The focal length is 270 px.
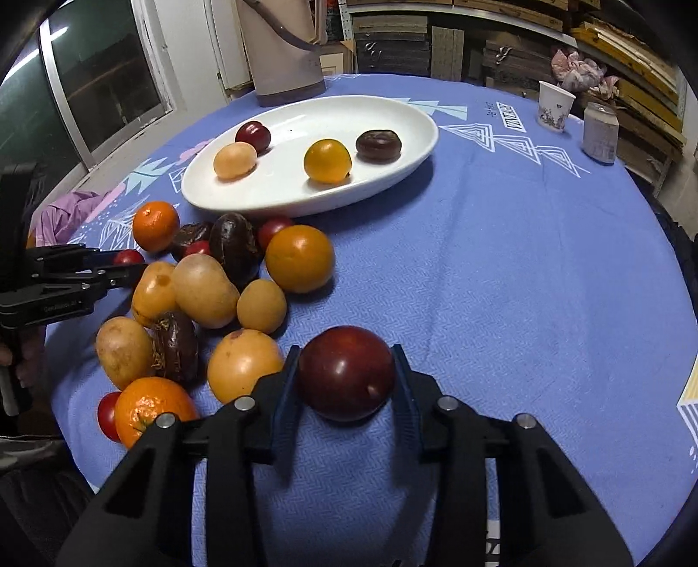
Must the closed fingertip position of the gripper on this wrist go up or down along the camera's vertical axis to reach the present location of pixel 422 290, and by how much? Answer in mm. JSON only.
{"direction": "up", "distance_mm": 35}

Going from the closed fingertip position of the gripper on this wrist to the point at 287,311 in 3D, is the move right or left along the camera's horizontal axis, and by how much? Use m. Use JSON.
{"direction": "left", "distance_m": 0.034}

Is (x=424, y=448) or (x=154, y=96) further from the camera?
(x=154, y=96)

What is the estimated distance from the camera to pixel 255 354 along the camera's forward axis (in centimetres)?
10.9

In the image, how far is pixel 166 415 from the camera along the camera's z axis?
0.212ft

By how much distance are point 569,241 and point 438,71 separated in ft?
4.448

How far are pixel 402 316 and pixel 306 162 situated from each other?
139mm

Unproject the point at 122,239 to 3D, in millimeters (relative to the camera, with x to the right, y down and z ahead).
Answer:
(-264, -57, 233)

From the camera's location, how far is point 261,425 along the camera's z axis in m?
0.071

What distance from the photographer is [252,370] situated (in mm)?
105

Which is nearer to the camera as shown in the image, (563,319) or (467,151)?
(563,319)

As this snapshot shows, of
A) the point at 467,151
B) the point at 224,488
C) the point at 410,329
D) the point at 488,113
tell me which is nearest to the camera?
the point at 224,488

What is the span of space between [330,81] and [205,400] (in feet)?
2.247

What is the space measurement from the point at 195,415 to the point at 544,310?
0.197 m

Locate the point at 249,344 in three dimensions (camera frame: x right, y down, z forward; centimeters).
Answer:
(-4.2, 2.5, 11.2)

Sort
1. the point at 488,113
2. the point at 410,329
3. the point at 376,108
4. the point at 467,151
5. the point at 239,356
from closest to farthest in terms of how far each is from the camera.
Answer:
the point at 239,356, the point at 410,329, the point at 467,151, the point at 376,108, the point at 488,113

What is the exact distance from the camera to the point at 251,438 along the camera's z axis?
6.6 centimetres

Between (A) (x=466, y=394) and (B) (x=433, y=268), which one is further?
(B) (x=433, y=268)

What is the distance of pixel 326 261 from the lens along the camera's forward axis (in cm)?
13.9

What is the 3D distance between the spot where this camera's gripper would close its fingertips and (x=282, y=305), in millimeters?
44

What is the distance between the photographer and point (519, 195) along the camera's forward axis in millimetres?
193

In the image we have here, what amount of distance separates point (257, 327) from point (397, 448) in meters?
0.090

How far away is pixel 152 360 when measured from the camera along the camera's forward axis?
0.112m

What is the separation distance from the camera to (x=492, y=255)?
0.157m

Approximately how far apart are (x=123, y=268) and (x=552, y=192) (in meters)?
0.389

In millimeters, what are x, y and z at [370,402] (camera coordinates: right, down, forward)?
(10, 45, 97)

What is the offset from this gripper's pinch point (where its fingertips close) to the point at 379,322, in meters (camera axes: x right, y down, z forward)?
(0.017, -0.018, 0.011)
